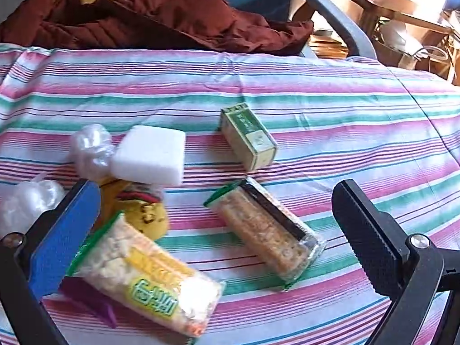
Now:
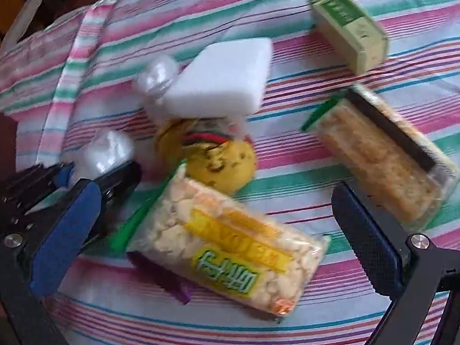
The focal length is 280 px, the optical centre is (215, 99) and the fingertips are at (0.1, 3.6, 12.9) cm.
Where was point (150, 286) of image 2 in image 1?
[79, 314]
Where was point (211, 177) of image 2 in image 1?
[142, 226]
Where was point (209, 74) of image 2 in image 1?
[144, 150]
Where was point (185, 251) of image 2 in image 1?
[124, 278]
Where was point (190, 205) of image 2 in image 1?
[129, 244]
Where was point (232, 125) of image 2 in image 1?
[158, 191]
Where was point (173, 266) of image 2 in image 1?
[112, 292]
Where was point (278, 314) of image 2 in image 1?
[193, 335]
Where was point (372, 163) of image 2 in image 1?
[257, 232]
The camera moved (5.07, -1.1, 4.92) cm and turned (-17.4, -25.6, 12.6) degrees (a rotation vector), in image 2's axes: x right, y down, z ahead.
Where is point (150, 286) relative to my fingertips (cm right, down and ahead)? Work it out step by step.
Same point in image 1: (79, 314)
Lens distortion: too large to triangulate
Estimated depth ≈ 16.4 cm
Right of the camera ≈ -4.6 cm
Down from the camera ≈ 13.4 cm
From the fingertips = (right, down, depth) - fingertips = (-4.6, 13.4, 16.4) - (0.1, 3.6, 12.9) = (-4.7, 9.8, 3.5) cm
Would the fingertips close on that exact spot? no
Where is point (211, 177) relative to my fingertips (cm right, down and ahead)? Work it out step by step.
Same point in image 1: (142, 226)
Lens distortion: significant, but it mostly cancels in the depth
With the camera's turn undone = (142, 226) rotated by (17.4, 25.6, -12.6) degrees = (288, 131)
Disparity in x = 288 - 211 = 77 px
Pixels from centre = 288 - 215 = 73 px
Depth = (focal length * move right - pixels from centre * move ahead) / disparity = (280 * 5.07 - 73 * 4.92) / 77 = (1419.6 - 359.16) / 77 = 1060.44 / 77 = 13.8 cm
Right of the camera = (x - centre x) * depth / focal length = (211 - 215) * 13.8 / 280 = -0.2 cm
Down from the camera = (y - centre y) * depth / focal length = (177 - 99) * 13.8 / 280 = 3.8 cm
From the fingertips = (right, down, depth) - fingertips = (-0.2, 3.8, 13.8) - (0.1, 3.6, 12.9) = (-0.3, 0.2, 0.9) cm
Would the fingertips close on that exact spot? maybe
